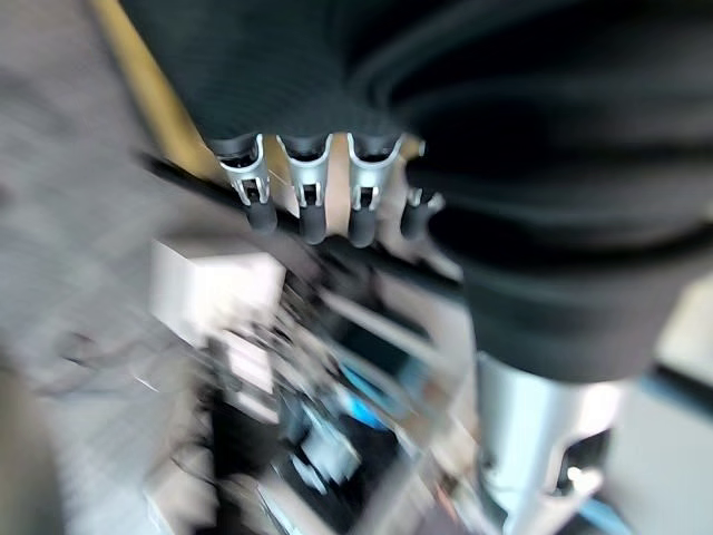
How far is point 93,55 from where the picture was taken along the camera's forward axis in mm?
607

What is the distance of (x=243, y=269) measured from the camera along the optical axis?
908mm

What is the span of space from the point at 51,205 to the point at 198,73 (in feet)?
2.612

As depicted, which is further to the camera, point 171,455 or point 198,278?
point 171,455

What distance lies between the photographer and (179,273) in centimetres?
79.9

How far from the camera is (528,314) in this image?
9.9cm

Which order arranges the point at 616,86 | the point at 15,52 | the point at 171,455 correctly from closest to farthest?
the point at 616,86, the point at 15,52, the point at 171,455

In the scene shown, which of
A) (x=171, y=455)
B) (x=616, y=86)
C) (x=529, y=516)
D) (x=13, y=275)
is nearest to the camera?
(x=616, y=86)

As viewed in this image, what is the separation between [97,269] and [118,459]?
57.9 centimetres

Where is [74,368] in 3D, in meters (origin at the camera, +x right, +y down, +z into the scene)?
(-0.656, 0.177, 0.790)

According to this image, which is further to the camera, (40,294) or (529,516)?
(40,294)

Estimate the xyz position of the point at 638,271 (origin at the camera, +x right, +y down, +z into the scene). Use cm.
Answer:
(6.4, -0.4, 8.1)

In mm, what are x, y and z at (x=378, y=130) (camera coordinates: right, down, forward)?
(3, -38, 82)

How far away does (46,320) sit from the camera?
0.707m

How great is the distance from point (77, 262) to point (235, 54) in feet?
2.823

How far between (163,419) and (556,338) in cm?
122.1

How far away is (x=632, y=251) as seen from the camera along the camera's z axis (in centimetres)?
8.1

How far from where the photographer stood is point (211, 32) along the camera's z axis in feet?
0.200

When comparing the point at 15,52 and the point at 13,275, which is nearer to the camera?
the point at 15,52

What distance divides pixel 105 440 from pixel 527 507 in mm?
1112

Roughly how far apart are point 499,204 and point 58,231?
2.831 feet

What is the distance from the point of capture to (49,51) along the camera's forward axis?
556 mm

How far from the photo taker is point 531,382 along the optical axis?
0.389 ft
